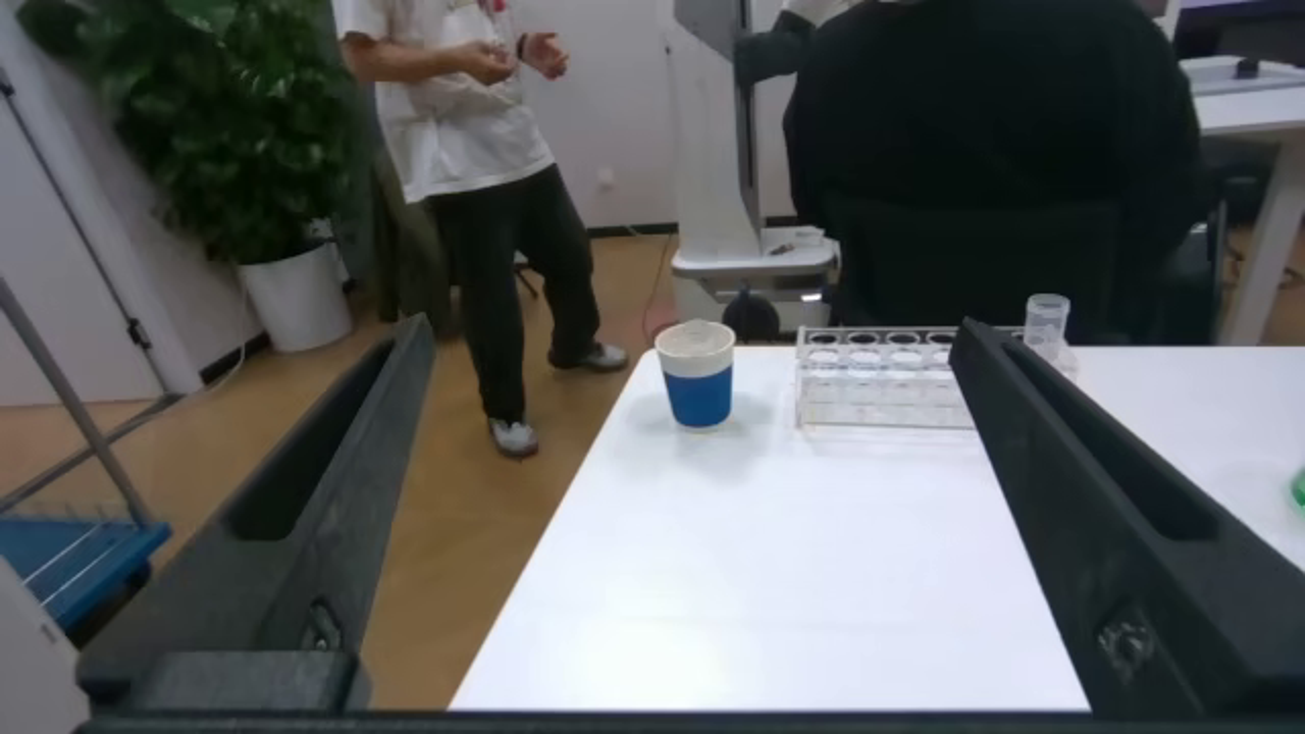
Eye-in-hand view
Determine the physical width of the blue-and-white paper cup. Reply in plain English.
The width of the blue-and-white paper cup is 2.5 inches.
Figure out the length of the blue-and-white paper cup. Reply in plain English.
The overall length of the blue-and-white paper cup works out to 4.2 inches.
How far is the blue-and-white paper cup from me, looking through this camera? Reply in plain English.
From where the picture was taken, the blue-and-white paper cup is about 26.0 inches away.
